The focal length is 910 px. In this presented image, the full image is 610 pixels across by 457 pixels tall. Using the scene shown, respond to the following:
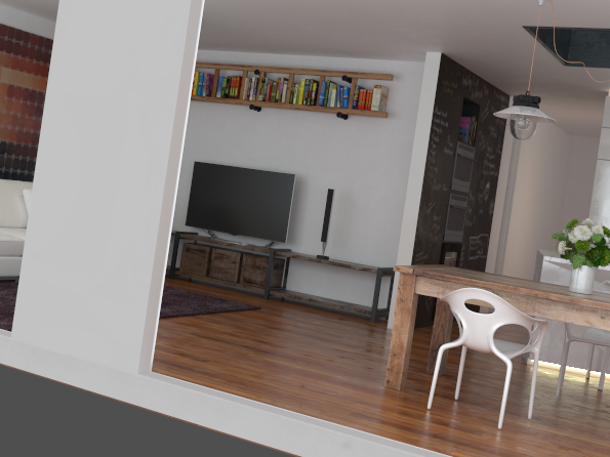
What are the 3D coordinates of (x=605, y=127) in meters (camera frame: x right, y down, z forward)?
(2.90, -0.98, 9.03)

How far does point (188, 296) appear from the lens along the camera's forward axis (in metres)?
8.19

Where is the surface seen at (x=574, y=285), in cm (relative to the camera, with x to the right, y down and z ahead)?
(157, 33, 551)

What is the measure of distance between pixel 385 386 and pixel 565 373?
2251mm

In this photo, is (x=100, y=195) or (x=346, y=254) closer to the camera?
(x=100, y=195)

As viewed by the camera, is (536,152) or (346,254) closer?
(346,254)

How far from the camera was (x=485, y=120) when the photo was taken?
9637 mm

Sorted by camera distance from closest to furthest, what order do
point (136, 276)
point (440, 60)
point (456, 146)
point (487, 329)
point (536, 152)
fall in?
point (136, 276) → point (487, 329) → point (440, 60) → point (456, 146) → point (536, 152)

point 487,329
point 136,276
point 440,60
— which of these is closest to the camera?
point 136,276

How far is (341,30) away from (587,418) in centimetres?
374

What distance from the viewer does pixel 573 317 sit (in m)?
5.15

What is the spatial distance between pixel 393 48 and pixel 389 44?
187mm

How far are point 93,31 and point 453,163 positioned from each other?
522 cm

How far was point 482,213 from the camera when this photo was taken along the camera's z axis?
10014 millimetres

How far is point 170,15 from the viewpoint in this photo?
13.4 ft

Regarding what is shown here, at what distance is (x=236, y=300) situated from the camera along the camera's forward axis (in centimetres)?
859

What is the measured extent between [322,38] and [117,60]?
4230 millimetres

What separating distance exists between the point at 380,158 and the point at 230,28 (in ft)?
6.42

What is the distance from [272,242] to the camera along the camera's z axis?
30.6 ft

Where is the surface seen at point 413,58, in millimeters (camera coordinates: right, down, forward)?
(1029, -1614, 8683)

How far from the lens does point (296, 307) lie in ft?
28.7

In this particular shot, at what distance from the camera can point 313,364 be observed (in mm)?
5959

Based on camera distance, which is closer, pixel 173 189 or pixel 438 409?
pixel 173 189
